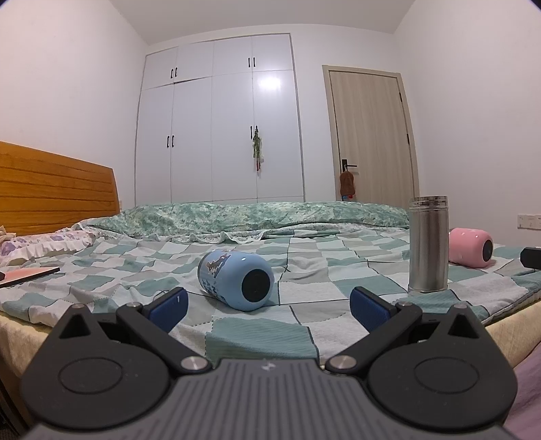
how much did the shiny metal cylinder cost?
i can't tell its price from a photo.
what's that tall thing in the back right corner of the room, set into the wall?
it's a closed door with a wooden-looking frame.
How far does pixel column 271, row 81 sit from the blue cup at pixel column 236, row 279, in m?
~2.54 metres
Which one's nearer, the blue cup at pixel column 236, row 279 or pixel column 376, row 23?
The blue cup at pixel column 236, row 279
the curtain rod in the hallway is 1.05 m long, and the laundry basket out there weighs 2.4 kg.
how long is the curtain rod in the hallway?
the curtain rod in the hallway is 1.05 m long.
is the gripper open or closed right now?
it's open
